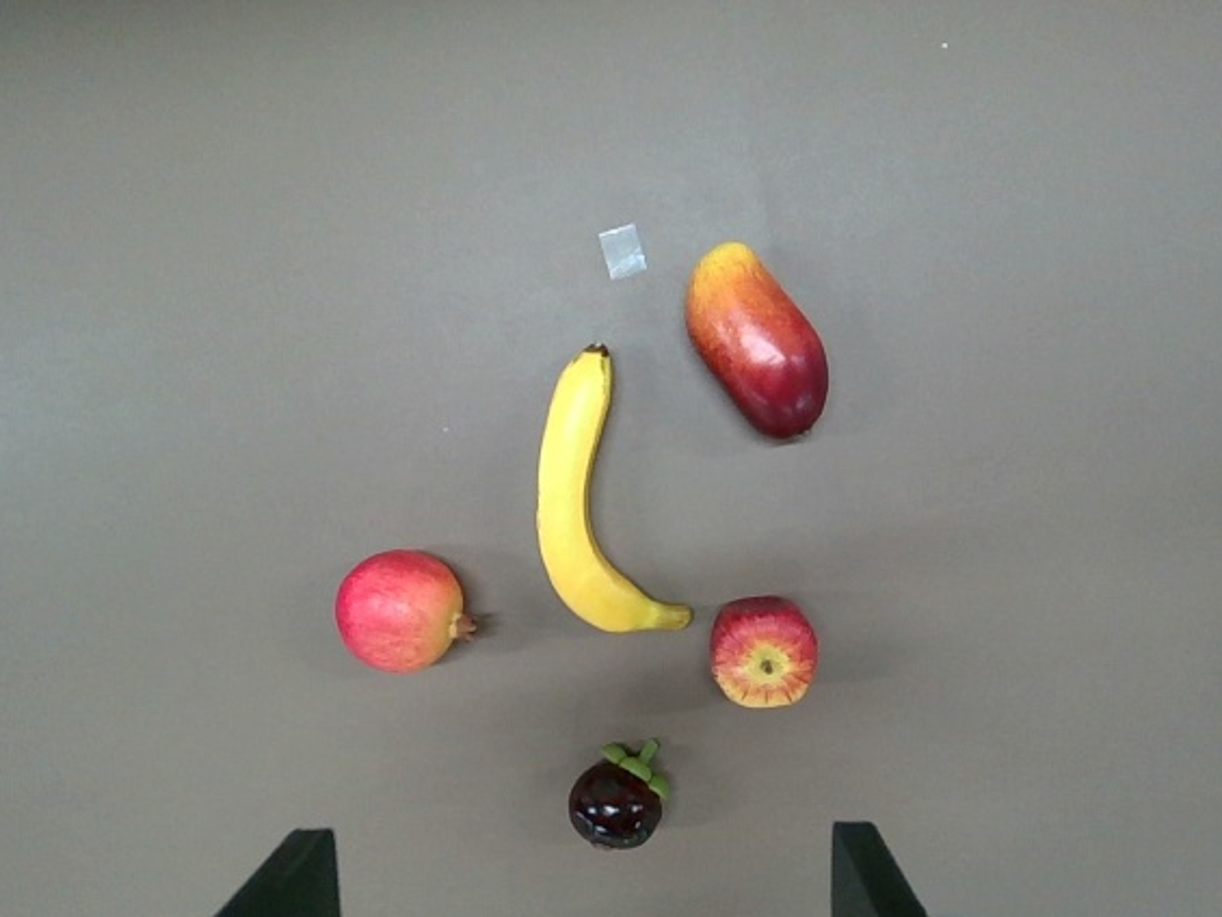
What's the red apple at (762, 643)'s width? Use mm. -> 64 millimeters
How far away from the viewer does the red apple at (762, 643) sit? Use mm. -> 504 millimeters
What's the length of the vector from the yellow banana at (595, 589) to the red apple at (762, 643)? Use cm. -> 11.0 centimeters
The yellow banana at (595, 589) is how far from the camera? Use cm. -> 53.2 centimeters
